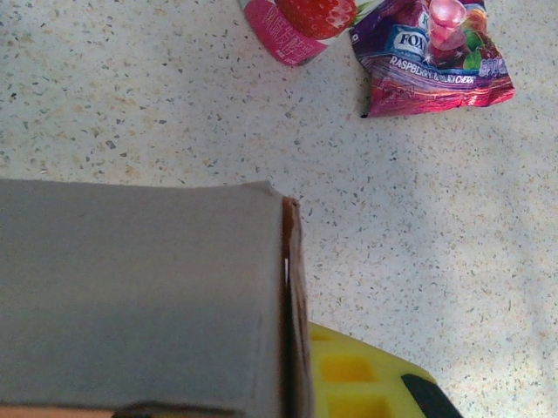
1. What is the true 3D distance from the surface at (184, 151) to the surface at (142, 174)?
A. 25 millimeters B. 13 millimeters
A
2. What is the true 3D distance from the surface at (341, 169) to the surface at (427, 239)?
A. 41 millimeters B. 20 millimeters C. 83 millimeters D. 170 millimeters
C
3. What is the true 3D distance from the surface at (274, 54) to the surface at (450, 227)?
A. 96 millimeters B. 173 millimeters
B
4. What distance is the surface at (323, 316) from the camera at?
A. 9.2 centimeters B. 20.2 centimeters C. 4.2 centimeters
B
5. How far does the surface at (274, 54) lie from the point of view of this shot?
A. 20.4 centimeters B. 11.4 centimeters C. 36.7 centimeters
A
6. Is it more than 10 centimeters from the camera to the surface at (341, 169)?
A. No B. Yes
B
